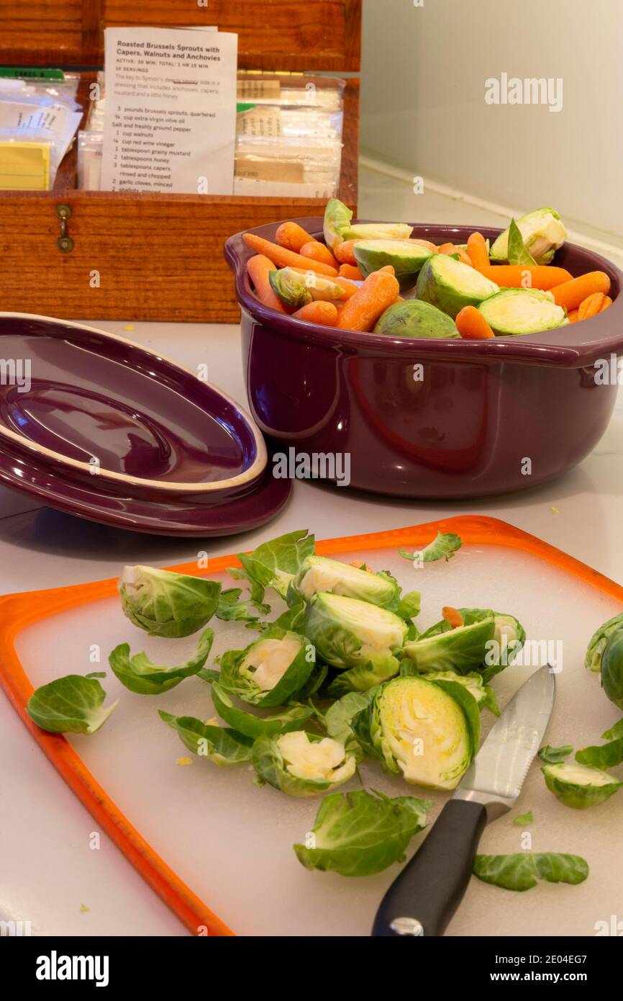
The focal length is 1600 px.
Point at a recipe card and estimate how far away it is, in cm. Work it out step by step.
Pixel: (169, 110)
Endpoints: (167, 190), (173, 30)
Span in the image = √((173 − 167)² + (190 − 30)²) = 160 px
True span ≈ 12.0 cm
Depth = focal length × true span / span in the image = 1600 × 12.0 / 160 = 120.0 cm
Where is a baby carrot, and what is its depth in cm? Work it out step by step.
Pixel: (287, 256)
Endpoints: (244, 239), (336, 275)
Span in the image = √((336 − 244)² + (275 − 239)²) = 99 px
True span ≈ 5.7 cm
Depth = focal length × true span / span in the image = 1600 × 5.7 / 99 = 92.1 cm
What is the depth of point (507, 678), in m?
0.730
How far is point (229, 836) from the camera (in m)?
0.643
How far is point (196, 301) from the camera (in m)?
1.185
